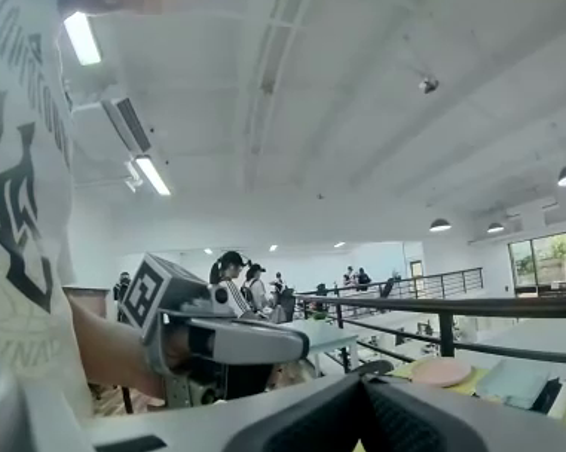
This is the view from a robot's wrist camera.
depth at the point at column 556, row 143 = 2.3 metres.
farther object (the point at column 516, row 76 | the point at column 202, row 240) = The point at column 202, row 240.
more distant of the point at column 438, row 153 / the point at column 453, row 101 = The point at column 438, row 153.
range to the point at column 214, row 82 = 2.7 metres.
